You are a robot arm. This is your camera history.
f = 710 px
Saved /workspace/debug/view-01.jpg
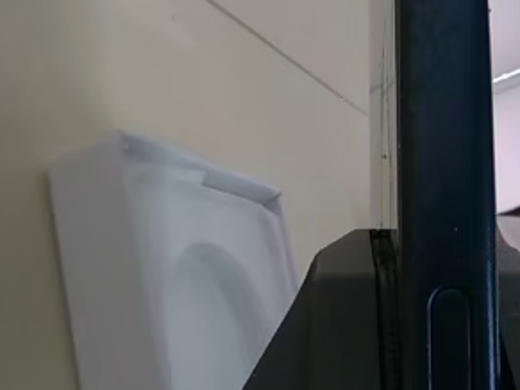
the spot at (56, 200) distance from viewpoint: 22.2 cm
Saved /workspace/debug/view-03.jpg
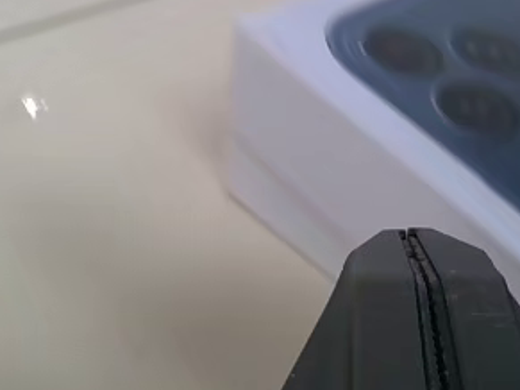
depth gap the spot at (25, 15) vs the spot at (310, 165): 7.0 cm
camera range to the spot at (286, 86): 13.5 cm
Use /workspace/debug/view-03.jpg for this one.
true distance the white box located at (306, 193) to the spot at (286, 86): 2.4 cm
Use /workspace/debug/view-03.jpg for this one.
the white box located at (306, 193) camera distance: 14.6 cm
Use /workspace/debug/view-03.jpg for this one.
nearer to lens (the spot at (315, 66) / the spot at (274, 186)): the spot at (315, 66)
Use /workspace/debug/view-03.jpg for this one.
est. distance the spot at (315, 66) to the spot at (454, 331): 7.5 cm
